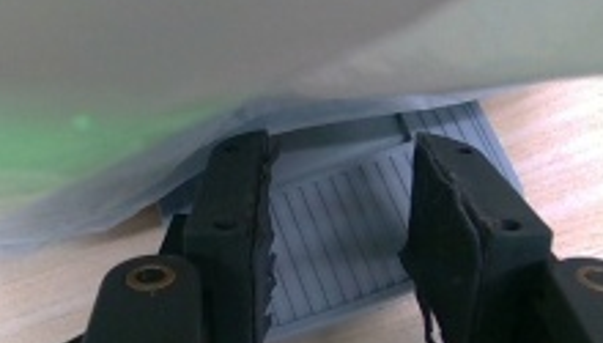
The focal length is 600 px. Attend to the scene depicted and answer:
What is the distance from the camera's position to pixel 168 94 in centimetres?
12.5

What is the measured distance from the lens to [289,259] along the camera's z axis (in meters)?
0.107

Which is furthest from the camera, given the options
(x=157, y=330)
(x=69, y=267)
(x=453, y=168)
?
(x=69, y=267)

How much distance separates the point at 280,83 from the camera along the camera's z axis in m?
0.125

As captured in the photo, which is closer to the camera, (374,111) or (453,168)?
(453,168)

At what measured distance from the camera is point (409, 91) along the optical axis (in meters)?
0.123

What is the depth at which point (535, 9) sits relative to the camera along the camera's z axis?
0.117 metres

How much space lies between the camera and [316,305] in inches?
4.04

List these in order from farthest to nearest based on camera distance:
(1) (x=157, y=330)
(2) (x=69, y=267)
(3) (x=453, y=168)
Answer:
(2) (x=69, y=267), (3) (x=453, y=168), (1) (x=157, y=330)

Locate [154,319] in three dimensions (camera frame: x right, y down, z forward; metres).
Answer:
(-0.016, 0.016, 0.063)

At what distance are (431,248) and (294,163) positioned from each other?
1.39 inches

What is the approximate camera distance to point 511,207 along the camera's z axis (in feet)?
0.259

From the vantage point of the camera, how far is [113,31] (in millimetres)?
119

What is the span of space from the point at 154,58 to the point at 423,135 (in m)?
0.058

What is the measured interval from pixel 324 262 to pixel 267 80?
4.1cm

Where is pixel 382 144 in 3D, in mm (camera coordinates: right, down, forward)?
(16, -6, 120)

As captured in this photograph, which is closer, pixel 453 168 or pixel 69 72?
pixel 453 168

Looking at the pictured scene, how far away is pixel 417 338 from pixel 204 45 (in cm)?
7.1

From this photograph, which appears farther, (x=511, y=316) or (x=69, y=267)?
(x=69, y=267)

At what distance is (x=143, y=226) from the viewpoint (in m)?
0.110

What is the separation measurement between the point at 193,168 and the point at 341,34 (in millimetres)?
40

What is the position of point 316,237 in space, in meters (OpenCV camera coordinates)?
(0.003, 0.012, 0.109)

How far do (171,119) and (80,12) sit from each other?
28mm
